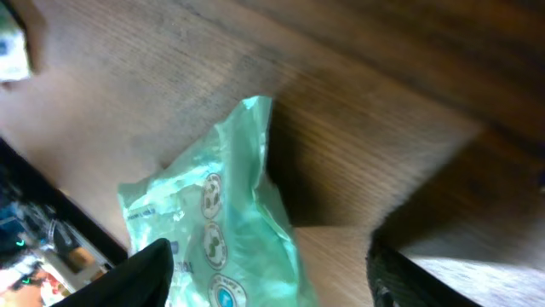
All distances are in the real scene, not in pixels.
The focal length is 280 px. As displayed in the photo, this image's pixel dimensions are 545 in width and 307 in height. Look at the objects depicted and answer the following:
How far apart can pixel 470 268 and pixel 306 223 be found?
2.15 inches

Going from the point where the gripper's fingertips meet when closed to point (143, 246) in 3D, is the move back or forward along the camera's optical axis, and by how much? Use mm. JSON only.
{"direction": "forward", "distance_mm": 40}

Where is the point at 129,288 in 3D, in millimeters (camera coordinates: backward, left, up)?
(-67, 34, -33)

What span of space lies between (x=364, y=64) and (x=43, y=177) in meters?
0.471

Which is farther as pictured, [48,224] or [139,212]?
[48,224]

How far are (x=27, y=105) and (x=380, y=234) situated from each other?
1.009 ft

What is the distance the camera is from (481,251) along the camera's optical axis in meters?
0.075

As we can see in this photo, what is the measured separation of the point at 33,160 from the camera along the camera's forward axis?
0.365 metres

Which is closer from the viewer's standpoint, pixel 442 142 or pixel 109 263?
pixel 442 142

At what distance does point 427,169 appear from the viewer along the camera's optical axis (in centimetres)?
7.2

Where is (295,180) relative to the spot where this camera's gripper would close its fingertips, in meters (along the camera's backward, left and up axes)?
(-0.007, -0.010, 0.025)

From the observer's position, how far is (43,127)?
0.842 feet

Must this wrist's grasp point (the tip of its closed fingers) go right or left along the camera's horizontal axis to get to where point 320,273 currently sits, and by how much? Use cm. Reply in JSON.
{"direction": "right", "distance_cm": 2.3}

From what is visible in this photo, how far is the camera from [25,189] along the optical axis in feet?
1.275

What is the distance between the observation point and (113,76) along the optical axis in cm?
13.7

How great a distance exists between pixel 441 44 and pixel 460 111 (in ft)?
0.051

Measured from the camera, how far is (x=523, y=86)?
0.053 metres

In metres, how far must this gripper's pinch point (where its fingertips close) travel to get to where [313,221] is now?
0.023

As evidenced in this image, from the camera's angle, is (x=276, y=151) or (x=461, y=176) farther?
(x=276, y=151)

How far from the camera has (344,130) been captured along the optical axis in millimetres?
80

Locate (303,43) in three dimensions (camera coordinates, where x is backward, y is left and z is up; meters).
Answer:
(-0.074, -0.009, 0.029)

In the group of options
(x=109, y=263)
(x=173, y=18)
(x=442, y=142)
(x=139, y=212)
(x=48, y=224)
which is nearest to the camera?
(x=442, y=142)

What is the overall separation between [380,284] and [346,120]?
0.172 feet

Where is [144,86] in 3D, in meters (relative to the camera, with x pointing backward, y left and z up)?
(-0.127, 0.058, 0.030)

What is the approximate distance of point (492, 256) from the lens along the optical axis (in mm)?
74

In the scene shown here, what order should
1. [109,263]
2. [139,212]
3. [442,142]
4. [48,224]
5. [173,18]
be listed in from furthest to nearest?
[48,224], [109,263], [139,212], [173,18], [442,142]

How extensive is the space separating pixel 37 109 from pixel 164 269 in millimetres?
241
